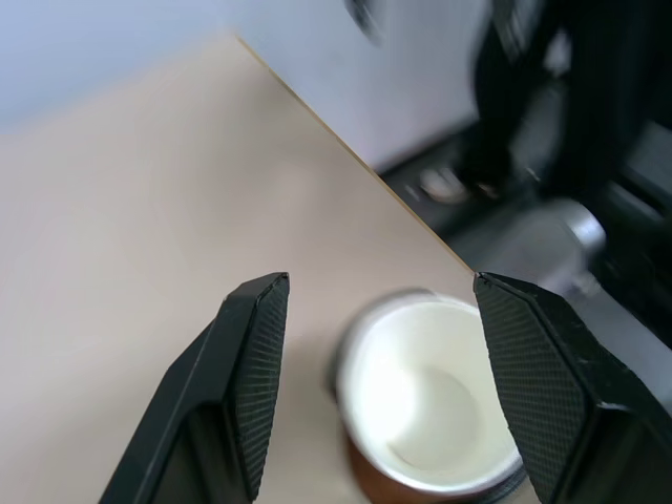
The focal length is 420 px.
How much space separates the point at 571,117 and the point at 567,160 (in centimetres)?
8.4

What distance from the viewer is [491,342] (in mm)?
94

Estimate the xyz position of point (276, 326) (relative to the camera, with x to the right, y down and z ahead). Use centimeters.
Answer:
(-1.3, 1.6, 9.0)

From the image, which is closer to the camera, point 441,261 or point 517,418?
point 517,418

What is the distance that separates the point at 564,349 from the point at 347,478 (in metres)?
0.215

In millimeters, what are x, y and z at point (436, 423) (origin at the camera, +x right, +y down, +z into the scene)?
(60, 102, 247)

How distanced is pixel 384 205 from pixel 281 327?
0.883 feet

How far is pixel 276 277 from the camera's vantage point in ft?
0.309

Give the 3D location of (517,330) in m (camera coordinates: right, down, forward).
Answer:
(0.035, 0.015, 0.081)

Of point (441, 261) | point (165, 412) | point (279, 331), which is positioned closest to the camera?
point (165, 412)

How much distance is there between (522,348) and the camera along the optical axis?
0.256 ft

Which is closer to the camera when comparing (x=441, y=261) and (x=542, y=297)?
(x=542, y=297)

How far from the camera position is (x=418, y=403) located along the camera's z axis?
0.253 meters

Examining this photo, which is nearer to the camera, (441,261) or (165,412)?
(165,412)

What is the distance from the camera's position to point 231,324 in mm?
72

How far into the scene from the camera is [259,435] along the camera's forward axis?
0.073 metres

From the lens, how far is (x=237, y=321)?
7.3cm

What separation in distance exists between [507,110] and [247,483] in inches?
38.72

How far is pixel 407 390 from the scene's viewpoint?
255 mm

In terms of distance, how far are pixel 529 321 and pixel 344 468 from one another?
0.683 feet

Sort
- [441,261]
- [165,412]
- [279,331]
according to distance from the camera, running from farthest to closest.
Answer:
[441,261], [279,331], [165,412]

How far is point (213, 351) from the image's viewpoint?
0.067 m
